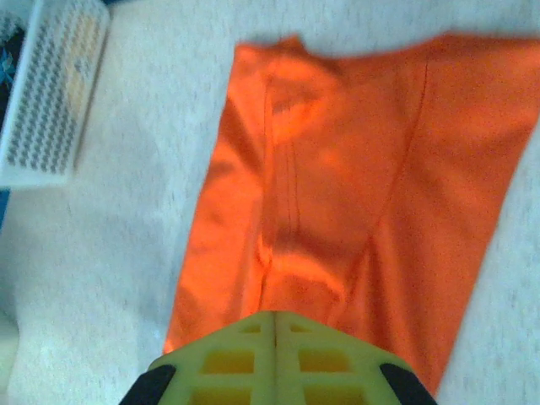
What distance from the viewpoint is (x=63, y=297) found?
0.462 meters

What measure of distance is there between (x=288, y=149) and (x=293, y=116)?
0.030 meters

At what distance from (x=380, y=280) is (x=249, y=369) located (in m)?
0.191

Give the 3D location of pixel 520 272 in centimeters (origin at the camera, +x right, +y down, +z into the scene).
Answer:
(15.4, 4.1, 20.3)

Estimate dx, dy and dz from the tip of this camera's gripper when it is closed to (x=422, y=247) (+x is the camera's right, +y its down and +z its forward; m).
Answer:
(0.105, -0.005, 0.138)

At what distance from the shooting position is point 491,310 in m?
0.207

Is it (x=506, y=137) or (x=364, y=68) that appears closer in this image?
(x=506, y=137)

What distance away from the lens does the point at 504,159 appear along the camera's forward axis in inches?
8.38

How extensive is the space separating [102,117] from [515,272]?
0.510m

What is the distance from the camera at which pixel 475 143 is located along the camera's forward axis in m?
0.221

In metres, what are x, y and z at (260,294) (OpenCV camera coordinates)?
(-0.010, 0.078, 0.293)

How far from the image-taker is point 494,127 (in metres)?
0.216

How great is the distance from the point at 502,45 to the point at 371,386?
0.851 ft

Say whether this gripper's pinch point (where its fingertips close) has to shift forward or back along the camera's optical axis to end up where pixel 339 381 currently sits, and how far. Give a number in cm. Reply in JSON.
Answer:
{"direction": "back", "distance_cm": 3.5}

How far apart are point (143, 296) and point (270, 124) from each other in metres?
0.242

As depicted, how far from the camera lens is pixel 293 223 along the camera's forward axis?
28.6cm

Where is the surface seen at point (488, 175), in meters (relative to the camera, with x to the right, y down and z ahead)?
(0.144, -0.020, 0.216)

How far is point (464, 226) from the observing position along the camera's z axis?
220mm

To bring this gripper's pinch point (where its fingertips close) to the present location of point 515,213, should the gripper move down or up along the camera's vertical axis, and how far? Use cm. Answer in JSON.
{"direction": "up", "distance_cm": 3.0}

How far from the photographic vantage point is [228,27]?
0.367 metres

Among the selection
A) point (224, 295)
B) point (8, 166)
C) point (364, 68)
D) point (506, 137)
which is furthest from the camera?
point (8, 166)

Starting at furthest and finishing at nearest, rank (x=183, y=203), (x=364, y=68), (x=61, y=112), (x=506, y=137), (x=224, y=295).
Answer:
(x=61, y=112) → (x=183, y=203) → (x=224, y=295) → (x=364, y=68) → (x=506, y=137)

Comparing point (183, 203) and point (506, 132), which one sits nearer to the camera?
point (506, 132)

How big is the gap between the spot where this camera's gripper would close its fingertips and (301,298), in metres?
0.184

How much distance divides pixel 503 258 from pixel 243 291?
20.3cm

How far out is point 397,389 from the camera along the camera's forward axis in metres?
0.055
